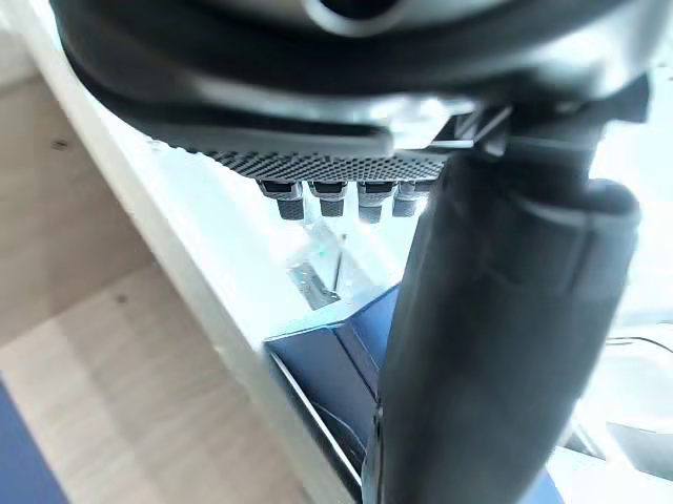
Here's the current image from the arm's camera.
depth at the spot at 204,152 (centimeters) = 5.8
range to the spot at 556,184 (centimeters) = 4.6
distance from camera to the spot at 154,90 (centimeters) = 4.5
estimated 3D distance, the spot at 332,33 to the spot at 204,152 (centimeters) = 3.3
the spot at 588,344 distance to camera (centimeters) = 4.9
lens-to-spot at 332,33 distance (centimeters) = 3.8
